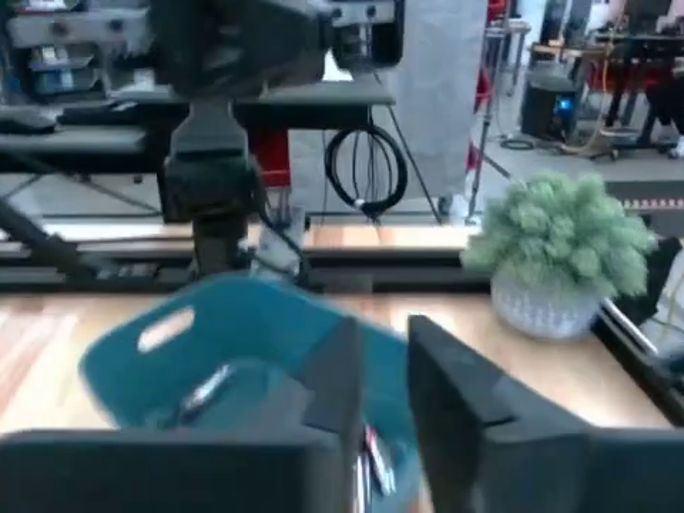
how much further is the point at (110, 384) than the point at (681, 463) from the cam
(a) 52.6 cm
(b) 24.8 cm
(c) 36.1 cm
(b) 24.8 cm
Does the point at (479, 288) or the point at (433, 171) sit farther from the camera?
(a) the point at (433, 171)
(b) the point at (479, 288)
(a) the point at (433, 171)
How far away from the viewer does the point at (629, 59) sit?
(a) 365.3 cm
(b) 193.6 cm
(a) 365.3 cm
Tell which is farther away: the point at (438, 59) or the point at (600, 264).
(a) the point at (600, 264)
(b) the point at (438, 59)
(b) the point at (438, 59)
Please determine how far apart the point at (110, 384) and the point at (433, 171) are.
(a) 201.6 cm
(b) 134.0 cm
(a) 201.6 cm
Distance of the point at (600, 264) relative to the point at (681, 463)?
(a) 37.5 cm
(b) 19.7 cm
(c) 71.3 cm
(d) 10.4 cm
(a) 37.5 cm
